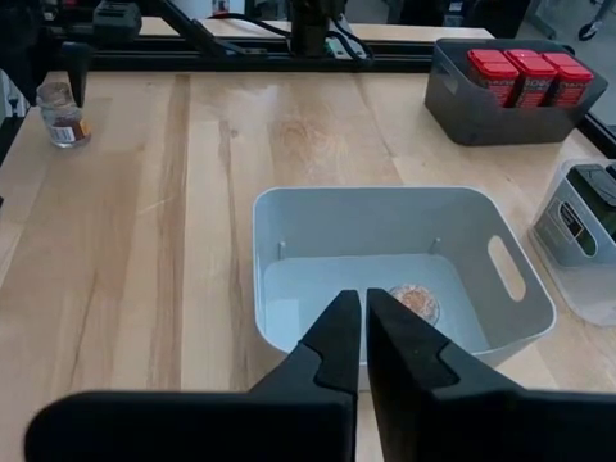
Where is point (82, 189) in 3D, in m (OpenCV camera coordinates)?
(-0.223, -0.041, 0.417)

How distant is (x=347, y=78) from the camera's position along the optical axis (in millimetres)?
619

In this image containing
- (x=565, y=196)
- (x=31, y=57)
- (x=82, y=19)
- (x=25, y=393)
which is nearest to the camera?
(x=25, y=393)

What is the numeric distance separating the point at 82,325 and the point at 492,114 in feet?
1.566

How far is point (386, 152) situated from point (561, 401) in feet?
1.593

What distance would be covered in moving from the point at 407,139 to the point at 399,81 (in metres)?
0.152

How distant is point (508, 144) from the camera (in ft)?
1.747

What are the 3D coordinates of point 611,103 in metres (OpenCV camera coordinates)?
(1.817, -0.765, 2.403)

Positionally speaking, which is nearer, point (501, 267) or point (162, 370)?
point (162, 370)

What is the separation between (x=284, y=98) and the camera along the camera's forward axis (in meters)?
0.567

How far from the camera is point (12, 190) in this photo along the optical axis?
0.407 m

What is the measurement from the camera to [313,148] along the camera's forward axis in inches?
19.47

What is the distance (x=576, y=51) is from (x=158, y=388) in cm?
355.0

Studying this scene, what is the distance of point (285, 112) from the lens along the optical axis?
54.2 centimetres

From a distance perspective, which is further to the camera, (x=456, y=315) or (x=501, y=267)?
(x=501, y=267)

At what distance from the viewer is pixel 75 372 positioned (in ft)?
0.963

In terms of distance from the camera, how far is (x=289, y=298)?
349 mm
